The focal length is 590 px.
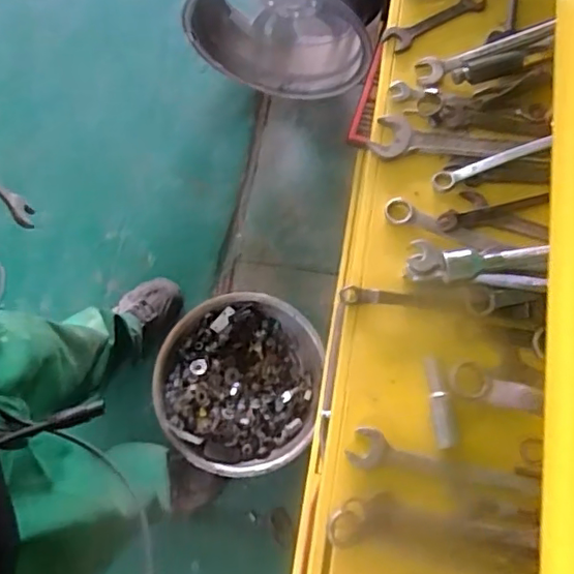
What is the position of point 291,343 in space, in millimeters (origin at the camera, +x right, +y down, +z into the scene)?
(9, 119, 1303)

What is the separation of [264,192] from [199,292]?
276 millimetres

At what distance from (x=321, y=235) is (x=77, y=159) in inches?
23.71

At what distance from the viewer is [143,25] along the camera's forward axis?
57.04 inches

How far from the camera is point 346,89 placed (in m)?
1.356

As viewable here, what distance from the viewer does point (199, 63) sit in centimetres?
136.7

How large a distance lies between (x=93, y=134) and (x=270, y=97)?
43.3cm

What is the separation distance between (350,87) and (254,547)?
1012 millimetres

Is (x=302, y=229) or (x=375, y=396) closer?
(x=375, y=396)

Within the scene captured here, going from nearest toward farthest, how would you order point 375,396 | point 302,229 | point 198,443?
1. point 375,396
2. point 198,443
3. point 302,229

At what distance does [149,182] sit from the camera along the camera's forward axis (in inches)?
54.58

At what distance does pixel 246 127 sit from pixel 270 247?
313mm

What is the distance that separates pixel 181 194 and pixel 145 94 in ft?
0.828

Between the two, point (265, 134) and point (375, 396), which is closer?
point (375, 396)

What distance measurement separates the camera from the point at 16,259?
1388mm

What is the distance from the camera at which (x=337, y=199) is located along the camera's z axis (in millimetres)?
1319

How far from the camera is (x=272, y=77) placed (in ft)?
4.612

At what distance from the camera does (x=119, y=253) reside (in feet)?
4.526

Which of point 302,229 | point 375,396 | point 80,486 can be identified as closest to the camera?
point 375,396

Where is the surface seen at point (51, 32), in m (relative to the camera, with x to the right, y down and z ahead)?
(-0.613, -0.663, 1.490)

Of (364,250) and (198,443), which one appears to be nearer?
(364,250)

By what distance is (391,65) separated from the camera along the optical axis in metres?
0.631

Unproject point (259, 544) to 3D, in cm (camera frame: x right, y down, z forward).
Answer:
(-5.5, 50.4, 123.0)
